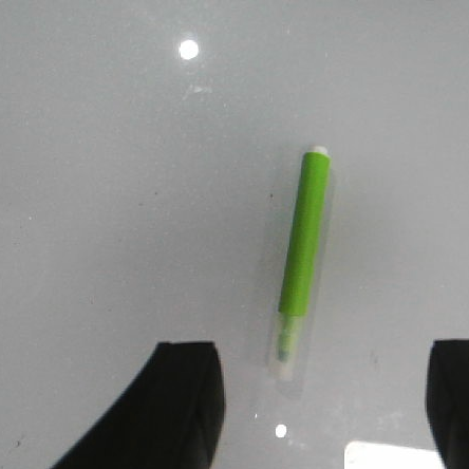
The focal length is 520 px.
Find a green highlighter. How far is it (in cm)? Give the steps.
Position in the image: (305, 235)
Edge pixels: (287, 260), (313, 265)
Size in the image = sqrt((313 - 287)**2 + (265 - 260)**2) = 26 px
True size ~ 1.5 cm
Distance from the camera = focal length * true size / size in the image = 520 * 1.5 / 26 = 30.0 cm
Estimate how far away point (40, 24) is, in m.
0.32
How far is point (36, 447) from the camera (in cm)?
28.5
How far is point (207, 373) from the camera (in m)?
0.10
